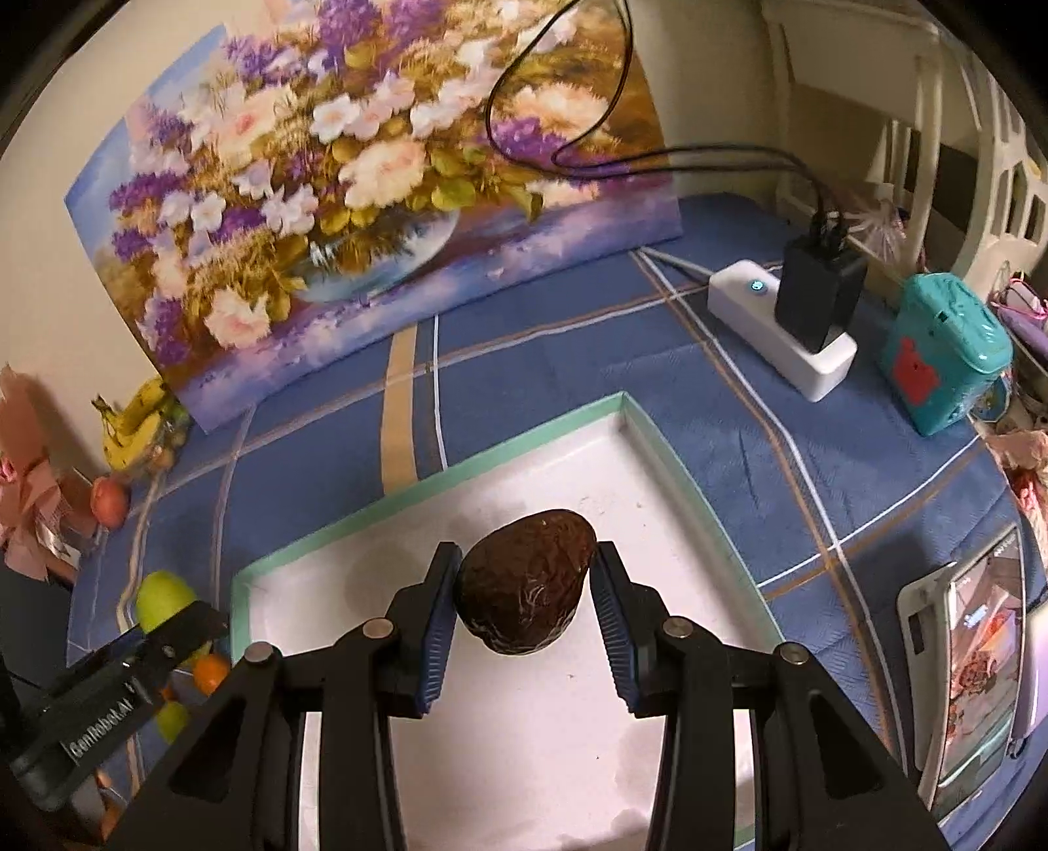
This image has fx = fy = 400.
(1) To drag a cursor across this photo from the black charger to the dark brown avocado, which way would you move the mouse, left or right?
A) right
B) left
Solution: B)
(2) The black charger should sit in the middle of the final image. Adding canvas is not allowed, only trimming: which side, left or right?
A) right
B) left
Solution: B)
